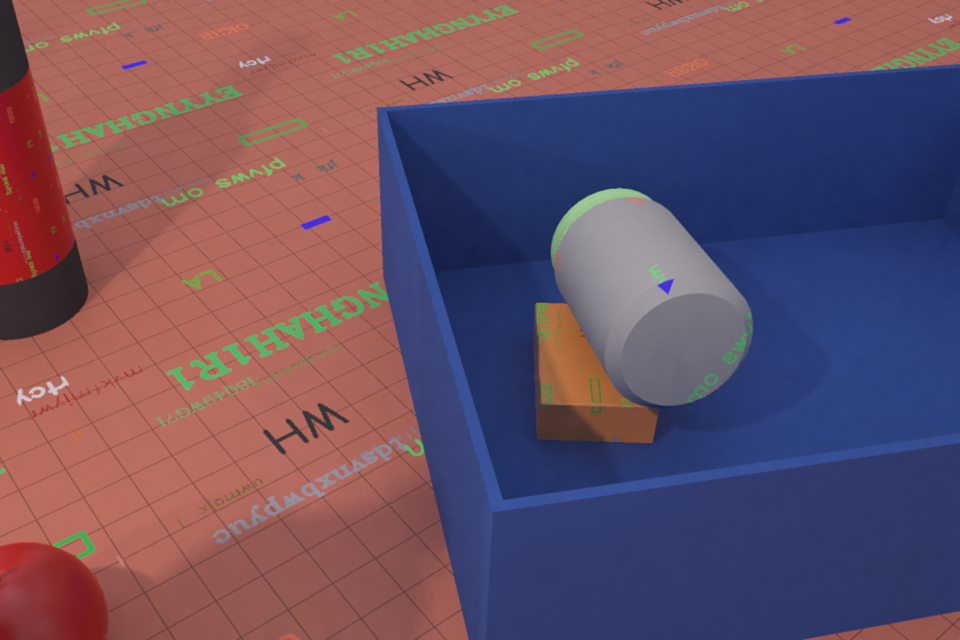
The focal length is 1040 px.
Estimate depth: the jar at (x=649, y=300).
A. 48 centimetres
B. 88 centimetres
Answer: A.
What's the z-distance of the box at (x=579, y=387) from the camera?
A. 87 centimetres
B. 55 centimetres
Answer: B.
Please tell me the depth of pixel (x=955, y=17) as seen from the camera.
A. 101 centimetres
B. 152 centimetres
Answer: A.
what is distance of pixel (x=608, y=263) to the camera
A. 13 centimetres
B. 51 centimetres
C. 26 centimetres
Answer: B.
